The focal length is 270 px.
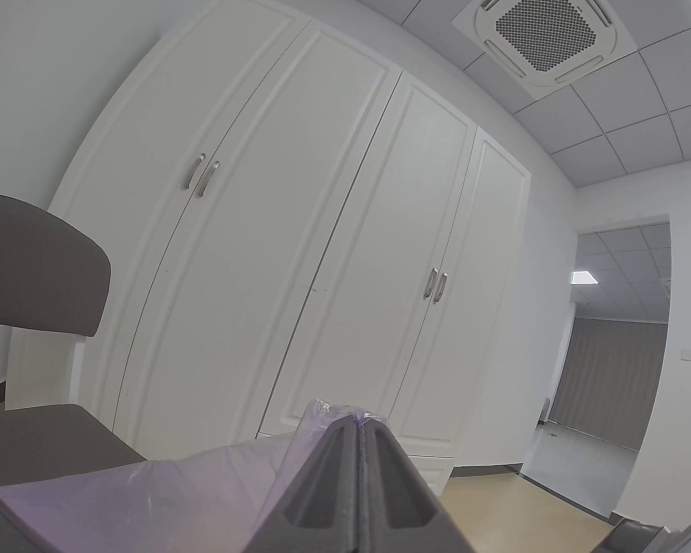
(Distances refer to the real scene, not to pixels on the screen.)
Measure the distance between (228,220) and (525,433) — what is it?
2727mm

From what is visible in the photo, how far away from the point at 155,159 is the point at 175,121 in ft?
0.409

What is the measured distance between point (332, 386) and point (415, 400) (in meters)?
0.311

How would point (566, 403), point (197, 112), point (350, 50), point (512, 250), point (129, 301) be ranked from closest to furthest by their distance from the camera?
point (129, 301) < point (197, 112) < point (350, 50) < point (512, 250) < point (566, 403)

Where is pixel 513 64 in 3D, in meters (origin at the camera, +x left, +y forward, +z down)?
(-1.199, 1.461, -1.550)

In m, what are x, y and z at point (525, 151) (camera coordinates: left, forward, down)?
(-1.564, 1.988, -1.112)

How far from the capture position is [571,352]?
16.899 ft

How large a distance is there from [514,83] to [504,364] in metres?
2.203

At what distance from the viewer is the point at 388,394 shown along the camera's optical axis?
838 mm

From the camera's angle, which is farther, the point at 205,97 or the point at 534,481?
the point at 534,481

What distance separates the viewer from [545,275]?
78.68 inches

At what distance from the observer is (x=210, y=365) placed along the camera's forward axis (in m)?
0.663

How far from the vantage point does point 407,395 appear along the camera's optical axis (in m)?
0.861

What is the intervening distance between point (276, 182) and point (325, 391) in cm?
62.1

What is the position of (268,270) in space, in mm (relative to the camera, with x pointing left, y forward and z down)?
(207, 725, -18)

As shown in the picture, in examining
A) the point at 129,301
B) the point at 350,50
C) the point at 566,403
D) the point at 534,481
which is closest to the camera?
the point at 129,301

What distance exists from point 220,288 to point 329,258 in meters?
0.312

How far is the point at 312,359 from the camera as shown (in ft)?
2.488

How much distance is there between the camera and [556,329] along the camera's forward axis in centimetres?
206.2

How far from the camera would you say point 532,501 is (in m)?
1.331

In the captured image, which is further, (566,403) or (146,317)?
(566,403)

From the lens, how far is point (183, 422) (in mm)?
628

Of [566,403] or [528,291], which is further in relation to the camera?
[566,403]
